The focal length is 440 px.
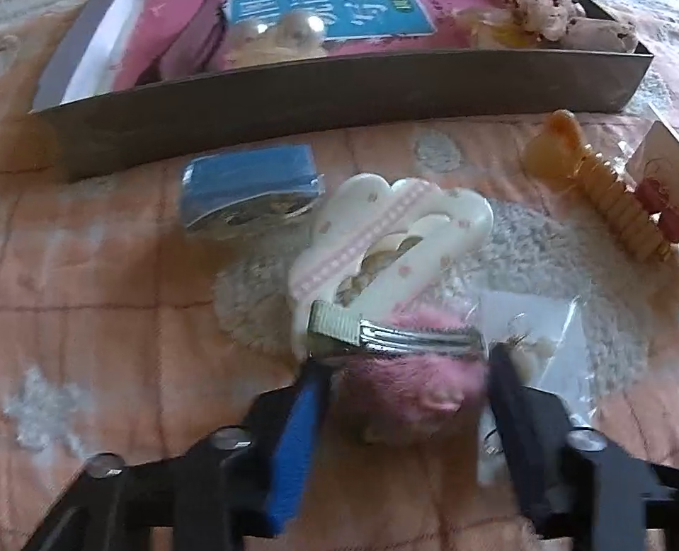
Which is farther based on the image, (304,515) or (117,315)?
(117,315)

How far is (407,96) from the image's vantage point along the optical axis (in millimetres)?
169

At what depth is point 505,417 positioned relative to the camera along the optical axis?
8.7 centimetres

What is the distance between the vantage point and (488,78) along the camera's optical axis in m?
0.167

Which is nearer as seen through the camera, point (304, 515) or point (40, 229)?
point (304, 515)

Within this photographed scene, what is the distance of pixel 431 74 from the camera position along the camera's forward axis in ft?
0.526

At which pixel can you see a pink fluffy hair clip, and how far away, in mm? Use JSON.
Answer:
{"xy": [406, 392], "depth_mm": 101}

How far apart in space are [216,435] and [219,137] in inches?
4.89

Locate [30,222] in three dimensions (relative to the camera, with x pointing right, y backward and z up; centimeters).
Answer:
(-13.3, -15.0, 2.0)

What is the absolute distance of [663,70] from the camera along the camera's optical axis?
0.226 meters

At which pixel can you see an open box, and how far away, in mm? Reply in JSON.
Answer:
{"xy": [336, 100], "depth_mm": 164}

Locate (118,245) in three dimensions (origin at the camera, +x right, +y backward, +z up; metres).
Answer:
(-0.083, -0.147, 0.010)

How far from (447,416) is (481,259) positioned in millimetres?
69

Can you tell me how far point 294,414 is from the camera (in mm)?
90

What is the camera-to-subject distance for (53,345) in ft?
0.422

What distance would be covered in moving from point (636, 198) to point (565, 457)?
0.138 metres

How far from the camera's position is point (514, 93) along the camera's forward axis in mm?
177

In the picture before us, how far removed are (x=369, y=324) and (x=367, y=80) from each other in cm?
9.9
